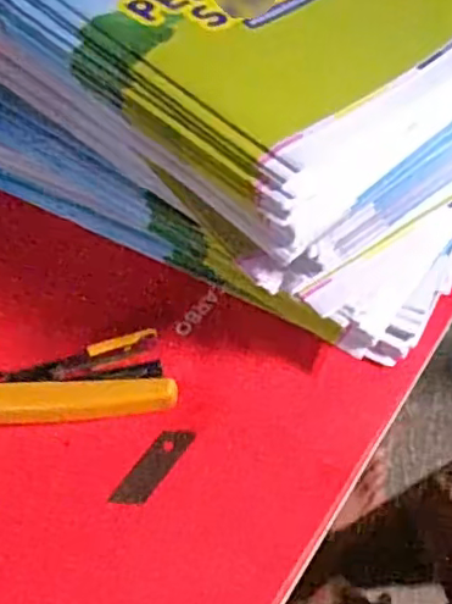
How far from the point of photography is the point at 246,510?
0.406 meters

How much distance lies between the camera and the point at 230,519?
40.3 centimetres

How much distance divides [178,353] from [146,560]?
0.116 meters

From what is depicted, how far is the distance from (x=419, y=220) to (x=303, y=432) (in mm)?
141

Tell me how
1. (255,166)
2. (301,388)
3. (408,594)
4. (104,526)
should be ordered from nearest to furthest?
1. (255,166)
2. (104,526)
3. (301,388)
4. (408,594)

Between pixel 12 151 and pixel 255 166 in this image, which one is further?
pixel 12 151

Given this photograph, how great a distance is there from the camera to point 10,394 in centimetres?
41.2

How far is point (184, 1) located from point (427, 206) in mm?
184

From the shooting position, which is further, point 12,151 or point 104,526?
point 12,151

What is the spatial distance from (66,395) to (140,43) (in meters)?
0.194

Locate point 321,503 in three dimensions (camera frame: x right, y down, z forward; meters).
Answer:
(0.053, 0.112, 0.408)

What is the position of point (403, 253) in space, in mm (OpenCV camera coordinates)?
(104, -28, 428)

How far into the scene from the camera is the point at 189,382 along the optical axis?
0.427m

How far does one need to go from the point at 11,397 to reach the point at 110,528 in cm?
8.8

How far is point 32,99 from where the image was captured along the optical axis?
495mm

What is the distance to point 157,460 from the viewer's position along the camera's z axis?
41.0 centimetres

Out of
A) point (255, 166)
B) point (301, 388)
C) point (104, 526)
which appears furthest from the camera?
point (301, 388)

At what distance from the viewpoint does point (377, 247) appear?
41.2cm

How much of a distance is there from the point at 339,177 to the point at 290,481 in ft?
0.551

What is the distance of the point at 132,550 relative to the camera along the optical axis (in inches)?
15.45

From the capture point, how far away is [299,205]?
1.168 feet

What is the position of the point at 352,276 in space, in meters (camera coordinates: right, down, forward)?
(0.070, -0.014, 0.408)
